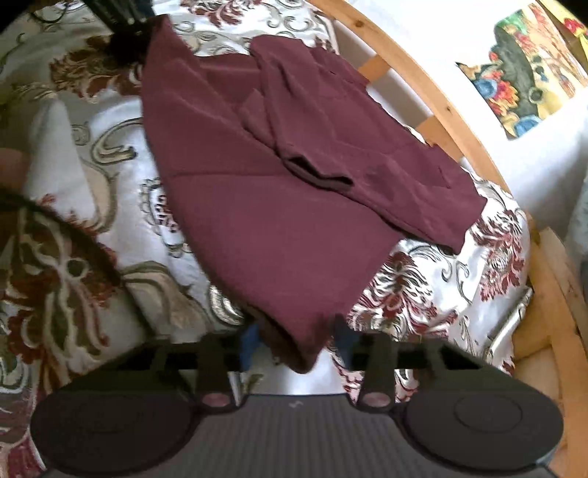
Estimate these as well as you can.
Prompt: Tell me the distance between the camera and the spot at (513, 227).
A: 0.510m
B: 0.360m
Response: B: 0.360m

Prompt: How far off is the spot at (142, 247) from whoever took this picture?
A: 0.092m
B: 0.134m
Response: B: 0.134m

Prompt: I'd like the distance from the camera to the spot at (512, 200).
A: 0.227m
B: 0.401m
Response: B: 0.401m

